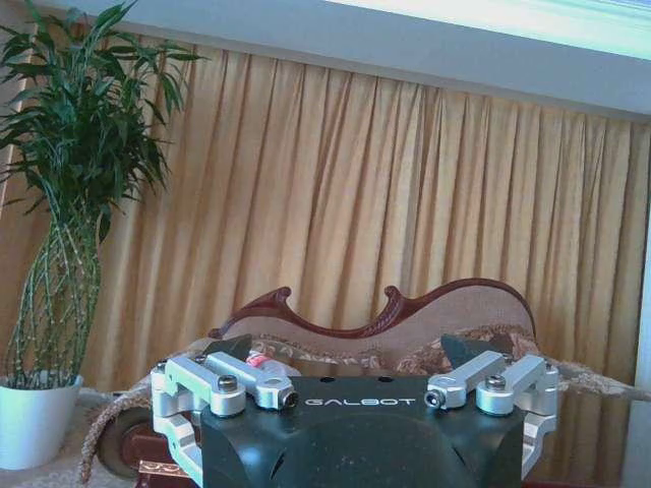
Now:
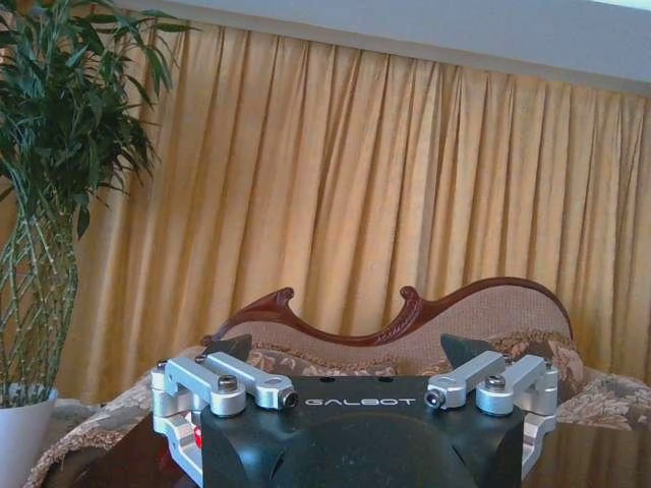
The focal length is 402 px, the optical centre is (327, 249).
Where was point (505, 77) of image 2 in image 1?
[481, 98]
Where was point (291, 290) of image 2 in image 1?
[288, 289]
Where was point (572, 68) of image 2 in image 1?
[538, 92]
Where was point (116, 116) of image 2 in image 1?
[136, 136]
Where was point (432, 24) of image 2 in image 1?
[414, 54]
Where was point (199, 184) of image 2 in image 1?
[205, 193]
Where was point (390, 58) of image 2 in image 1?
[378, 80]
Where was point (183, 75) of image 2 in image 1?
[190, 95]
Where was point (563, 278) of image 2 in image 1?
[532, 279]
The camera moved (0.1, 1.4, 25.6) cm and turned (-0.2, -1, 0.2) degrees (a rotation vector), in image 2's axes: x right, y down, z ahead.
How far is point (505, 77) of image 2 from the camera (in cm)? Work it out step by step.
Same point in image 1: (481, 98)
Lens distortion: small
With the camera's turn undone = (481, 98) rotated by (0.2, 1, -0.2) degrees = (489, 95)
Shift in y = 95 - 77 = 18 px
Pixels from centre = 95 - 249 = -154 px
Depth = (focal length * move down - pixels from centre * move ahead) / shift = (402 * 1.4 - (-154) * 25.6) / 18 = (562.8 - (-3942.4)) / 18 = 4505.2 / 18 = 250.3 cm
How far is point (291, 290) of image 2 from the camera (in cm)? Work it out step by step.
Same point in image 1: (288, 289)
Lens distortion: small
With the camera's turn undone = (288, 289) rotated by (0.2, 1, -0.2) degrees = (295, 288)
Shift in x = 295 - 291 = 4 px, too small to triangulate
Estimated depth ~ 183.4 cm
